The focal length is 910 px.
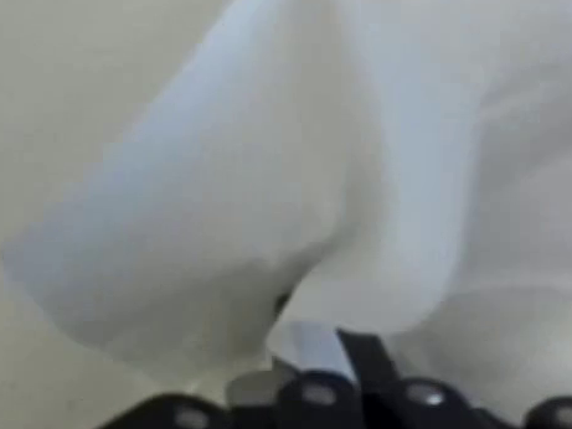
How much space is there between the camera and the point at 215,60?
0.559 feet

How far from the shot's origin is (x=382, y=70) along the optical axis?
6.55 inches

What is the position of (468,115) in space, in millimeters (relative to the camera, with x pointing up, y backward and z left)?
(17, -169, -32)

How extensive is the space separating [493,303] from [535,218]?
0.017m

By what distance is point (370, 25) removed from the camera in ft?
0.546

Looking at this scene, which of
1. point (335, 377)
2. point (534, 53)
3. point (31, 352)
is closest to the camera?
point (335, 377)

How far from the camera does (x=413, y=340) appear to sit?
0.176 metres

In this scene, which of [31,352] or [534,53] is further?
[31,352]

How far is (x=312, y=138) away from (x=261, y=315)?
0.036 metres

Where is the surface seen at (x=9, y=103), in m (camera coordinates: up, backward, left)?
(0.023, -0.181, 0.056)

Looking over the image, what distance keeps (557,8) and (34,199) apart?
10.4 centimetres

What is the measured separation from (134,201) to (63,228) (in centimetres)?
1.6

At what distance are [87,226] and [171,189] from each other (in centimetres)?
1.9

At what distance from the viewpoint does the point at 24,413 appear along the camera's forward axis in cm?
19.1

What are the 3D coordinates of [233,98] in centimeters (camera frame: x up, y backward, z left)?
(2.2, -17.1, 1.0)

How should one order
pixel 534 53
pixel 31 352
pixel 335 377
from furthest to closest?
1. pixel 31 352
2. pixel 534 53
3. pixel 335 377

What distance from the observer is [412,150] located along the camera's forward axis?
0.550ft

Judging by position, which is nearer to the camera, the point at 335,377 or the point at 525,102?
the point at 335,377

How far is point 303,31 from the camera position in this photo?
0.553ft

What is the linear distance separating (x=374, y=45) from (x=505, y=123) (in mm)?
27

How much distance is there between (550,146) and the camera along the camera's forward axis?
173 millimetres

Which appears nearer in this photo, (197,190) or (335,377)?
(335,377)

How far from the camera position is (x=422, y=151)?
16.8 cm
